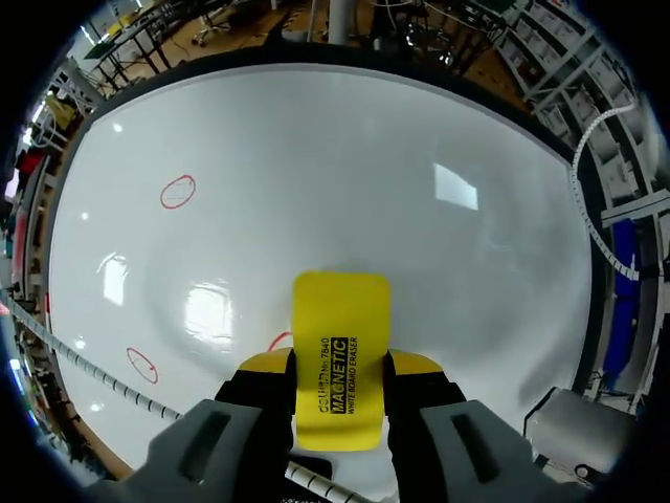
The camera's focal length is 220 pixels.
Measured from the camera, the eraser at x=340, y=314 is 4 inches away.
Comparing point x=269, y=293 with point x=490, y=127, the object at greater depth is point x=490, y=127.
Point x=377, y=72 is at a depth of 6 inches.
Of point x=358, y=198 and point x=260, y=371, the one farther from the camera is point x=358, y=198.
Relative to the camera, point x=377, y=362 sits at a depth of 4 inches.
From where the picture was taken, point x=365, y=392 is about 4 inches away.
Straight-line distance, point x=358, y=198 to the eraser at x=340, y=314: 3 inches.
